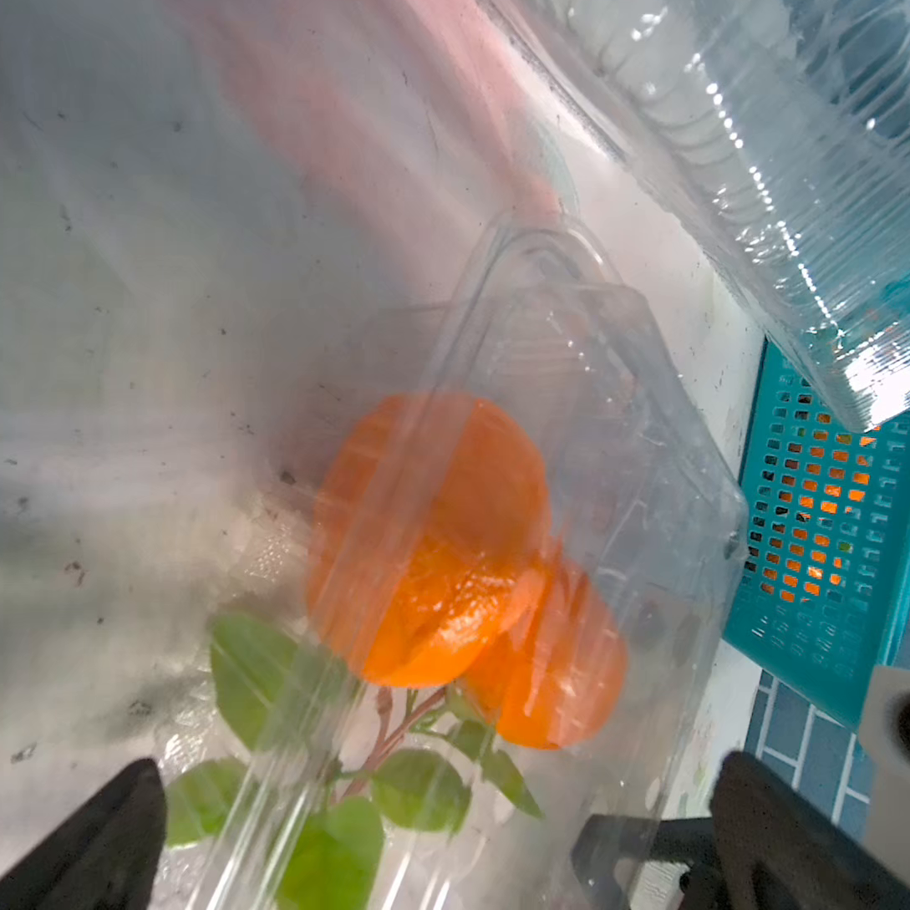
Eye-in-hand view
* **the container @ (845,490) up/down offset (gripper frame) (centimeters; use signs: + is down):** 10
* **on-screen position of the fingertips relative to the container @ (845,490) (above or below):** below
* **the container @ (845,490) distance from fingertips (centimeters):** 38
